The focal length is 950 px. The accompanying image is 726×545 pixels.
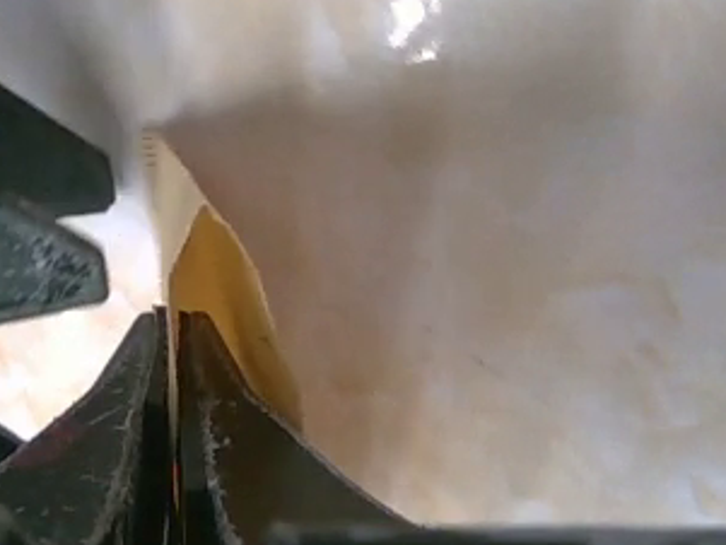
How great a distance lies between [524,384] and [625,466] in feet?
0.06

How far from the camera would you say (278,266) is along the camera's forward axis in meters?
0.19

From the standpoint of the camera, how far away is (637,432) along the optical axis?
0.16 metres

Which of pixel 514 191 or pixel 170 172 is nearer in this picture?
pixel 514 191

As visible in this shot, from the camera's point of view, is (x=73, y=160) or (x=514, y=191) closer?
(x=514, y=191)

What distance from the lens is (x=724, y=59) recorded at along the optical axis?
131mm

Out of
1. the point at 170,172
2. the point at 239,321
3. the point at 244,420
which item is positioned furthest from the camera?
the point at 170,172

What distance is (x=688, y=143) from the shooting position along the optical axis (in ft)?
0.45

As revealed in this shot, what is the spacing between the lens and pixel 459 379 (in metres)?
0.17

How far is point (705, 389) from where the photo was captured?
0.15 metres

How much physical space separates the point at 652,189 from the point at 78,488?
9.5 centimetres

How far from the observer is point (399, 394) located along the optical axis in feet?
0.60

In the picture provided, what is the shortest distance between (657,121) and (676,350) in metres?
0.03

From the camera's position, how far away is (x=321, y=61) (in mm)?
167

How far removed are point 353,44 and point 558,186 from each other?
0.137ft

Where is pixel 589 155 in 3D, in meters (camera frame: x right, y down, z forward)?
(0.033, -0.017, 0.146)

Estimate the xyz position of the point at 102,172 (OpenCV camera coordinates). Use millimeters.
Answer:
(-57, -22, 201)

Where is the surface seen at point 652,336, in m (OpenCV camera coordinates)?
(0.042, 0.009, 0.151)

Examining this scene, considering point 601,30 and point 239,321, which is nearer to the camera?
point 601,30

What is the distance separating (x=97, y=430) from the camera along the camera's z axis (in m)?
0.09

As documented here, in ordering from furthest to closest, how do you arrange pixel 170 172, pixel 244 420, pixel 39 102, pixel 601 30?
1. pixel 39 102
2. pixel 170 172
3. pixel 601 30
4. pixel 244 420
